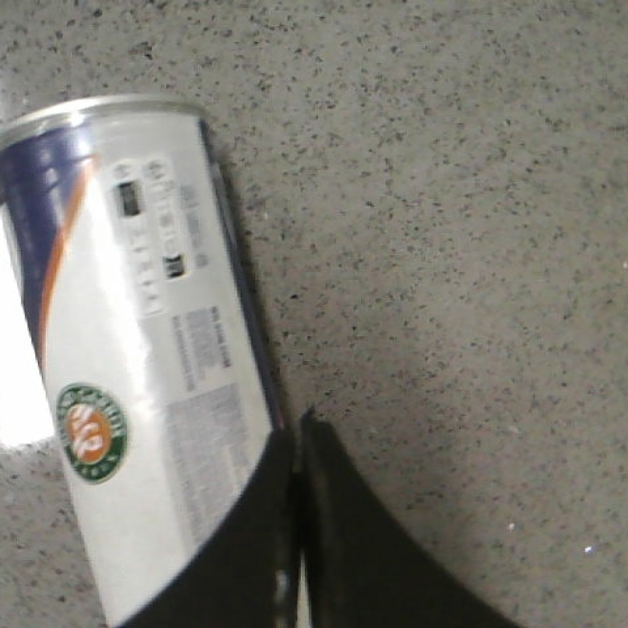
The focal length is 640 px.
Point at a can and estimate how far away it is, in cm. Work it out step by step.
Location: (141, 323)
Edge pixels: (43, 376), (256, 322)
Apparent size = √((256 − 43)² + (376 − 322)²) = 220 px
Actual size ≈ 6.7 cm
Depth = focal length × actual size / apparent size = 640 × 6.7 / 220 = 19.5 cm
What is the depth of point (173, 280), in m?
0.188
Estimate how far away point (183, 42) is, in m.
0.264
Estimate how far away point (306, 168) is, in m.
0.274
